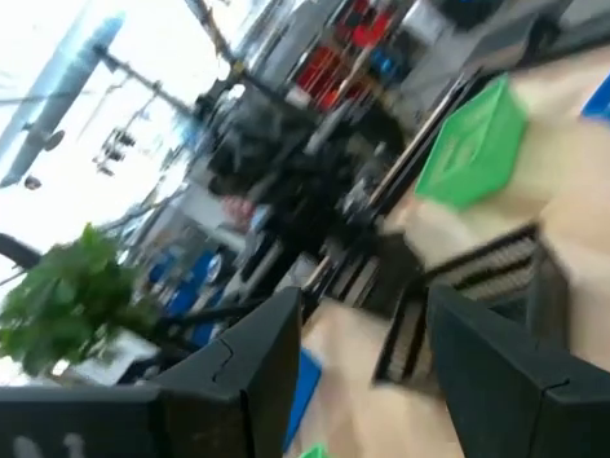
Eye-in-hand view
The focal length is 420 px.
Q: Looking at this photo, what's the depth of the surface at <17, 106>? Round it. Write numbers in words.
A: Three hundred thirty-eight centimetres.
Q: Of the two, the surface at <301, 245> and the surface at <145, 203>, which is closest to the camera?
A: The surface at <301, 245>.
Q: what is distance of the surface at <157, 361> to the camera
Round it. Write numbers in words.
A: Seventy-five centimetres.
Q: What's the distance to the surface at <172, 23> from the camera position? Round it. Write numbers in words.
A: Three hundred seventy-five centimetres.
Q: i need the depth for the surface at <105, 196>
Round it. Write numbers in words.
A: Three hundred eighty-six centimetres.
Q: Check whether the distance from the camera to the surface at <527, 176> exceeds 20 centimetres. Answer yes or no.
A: Yes.
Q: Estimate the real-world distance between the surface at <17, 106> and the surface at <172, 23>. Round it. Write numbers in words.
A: One hundred forty-two centimetres.
